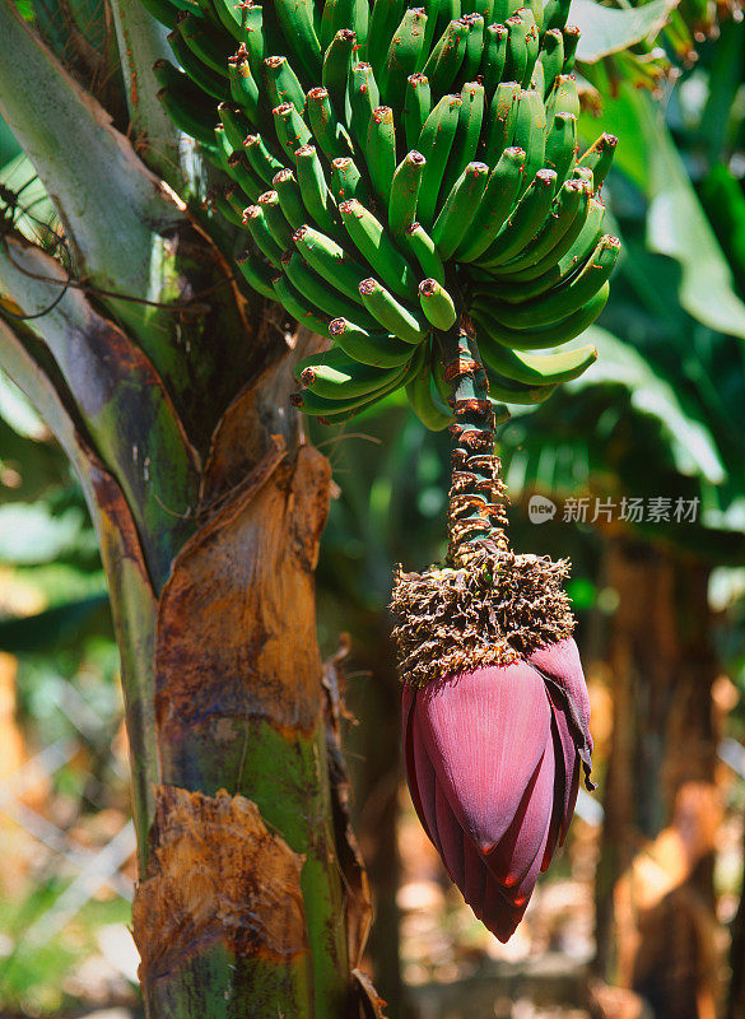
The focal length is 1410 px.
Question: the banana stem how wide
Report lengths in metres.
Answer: 0.04 m

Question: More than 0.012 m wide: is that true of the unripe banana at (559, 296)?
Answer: yep

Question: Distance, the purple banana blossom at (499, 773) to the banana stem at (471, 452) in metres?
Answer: 0.32 m

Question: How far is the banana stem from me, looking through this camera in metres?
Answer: 1.42 m

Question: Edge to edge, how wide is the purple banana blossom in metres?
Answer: 0.18 m

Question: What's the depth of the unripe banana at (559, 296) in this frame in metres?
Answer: 1.48 m

